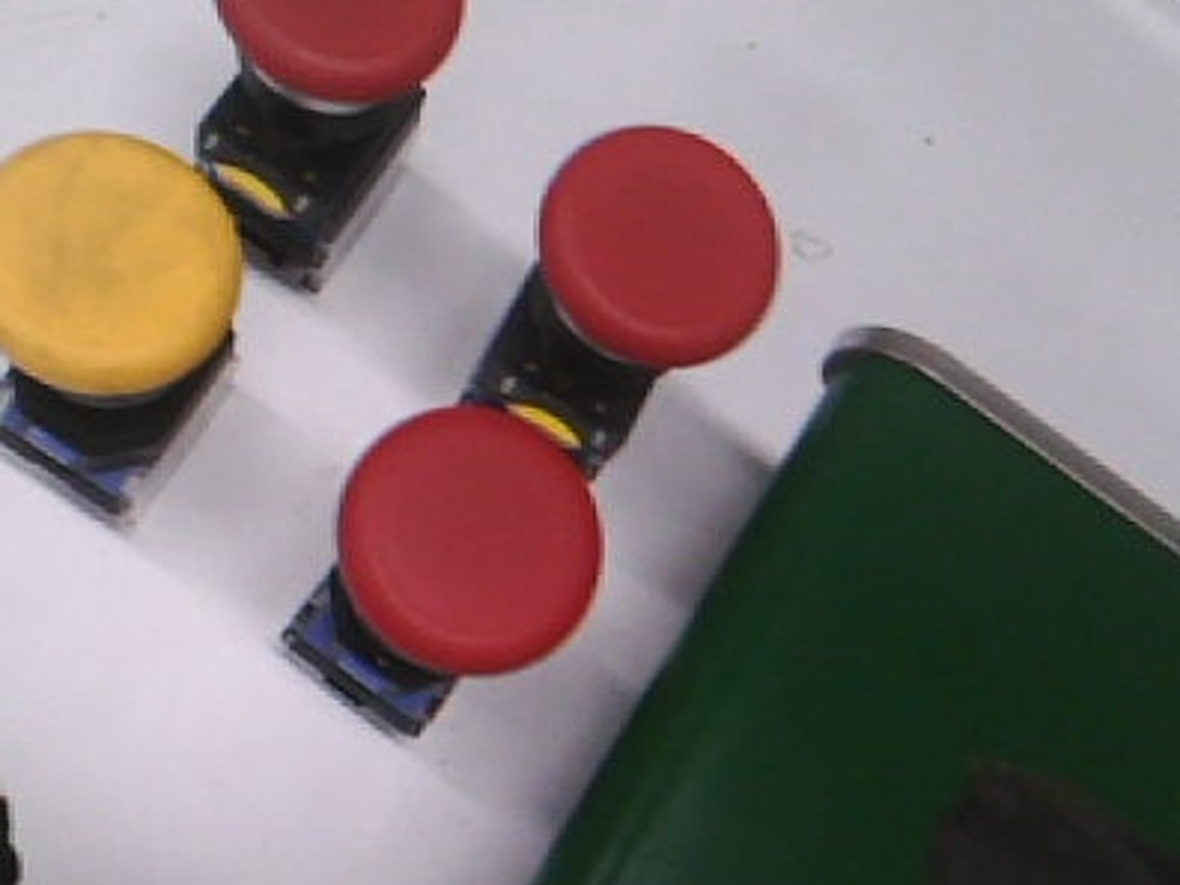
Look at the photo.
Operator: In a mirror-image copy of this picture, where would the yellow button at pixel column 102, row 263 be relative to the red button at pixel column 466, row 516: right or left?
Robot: right
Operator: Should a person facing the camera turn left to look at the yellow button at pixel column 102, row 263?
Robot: no
